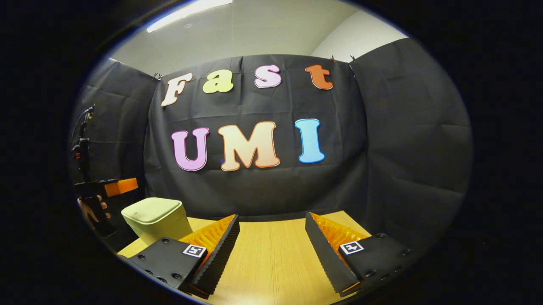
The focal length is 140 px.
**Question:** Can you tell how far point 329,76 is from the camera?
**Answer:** 867 mm

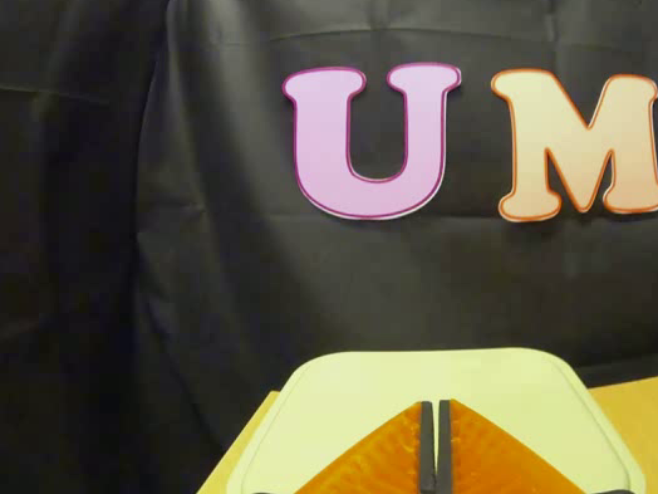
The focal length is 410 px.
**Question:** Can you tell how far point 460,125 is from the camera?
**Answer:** 598 mm

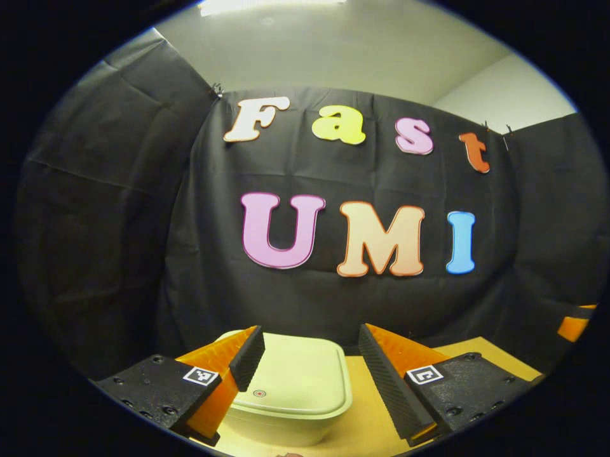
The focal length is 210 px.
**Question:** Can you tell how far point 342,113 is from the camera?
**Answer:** 758 mm

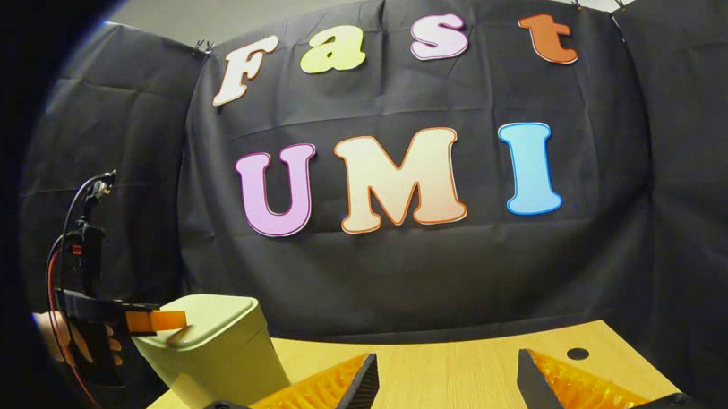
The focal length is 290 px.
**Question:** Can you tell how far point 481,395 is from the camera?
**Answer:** 410 mm

